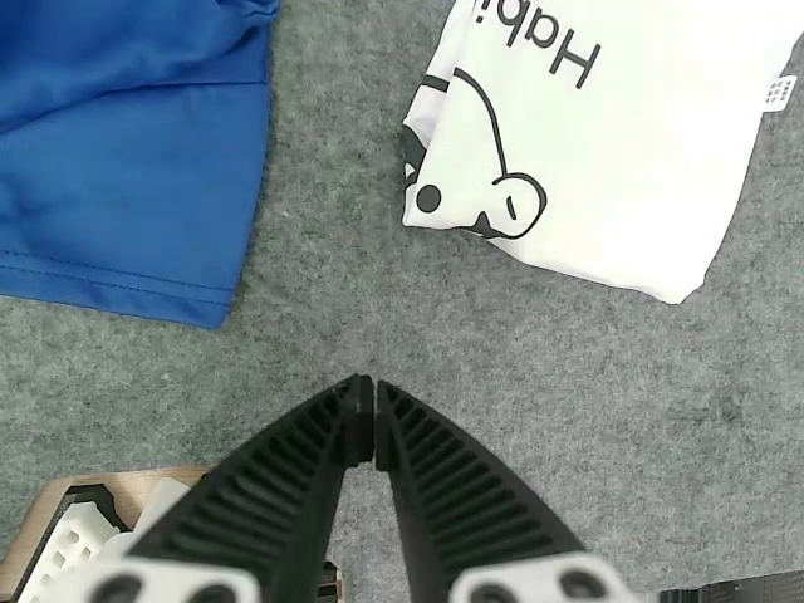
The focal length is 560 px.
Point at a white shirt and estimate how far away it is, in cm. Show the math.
Location: (602, 163)
Opposite edges: (429, 67), (750, 156)
Span in pixels = sqrt((750 - 429)^2 + (156 - 67)^2) = 333 px
Real span: about 14.1 cm
Distance from the camera = focal length * real span / span in pixels = 560 * 14.1 / 333 = 23.7 cm
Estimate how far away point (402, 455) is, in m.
0.11
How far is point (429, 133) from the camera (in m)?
0.23
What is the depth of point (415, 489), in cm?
9.8
